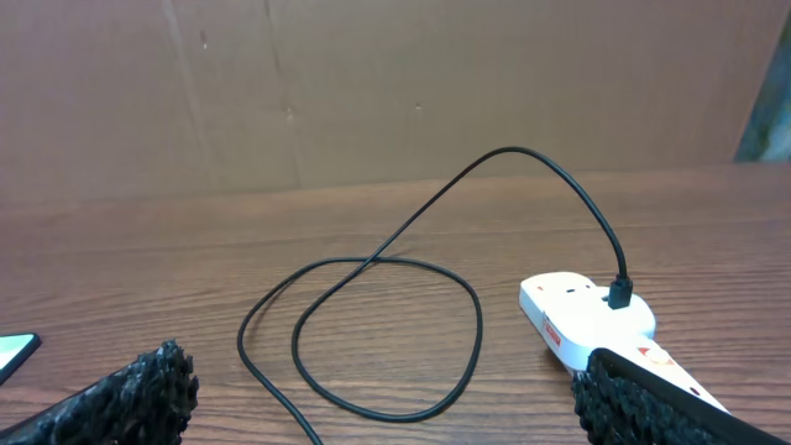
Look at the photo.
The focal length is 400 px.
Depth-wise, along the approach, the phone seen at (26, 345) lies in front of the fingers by 206 mm.
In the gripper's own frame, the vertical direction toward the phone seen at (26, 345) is down.
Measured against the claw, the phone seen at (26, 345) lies left.
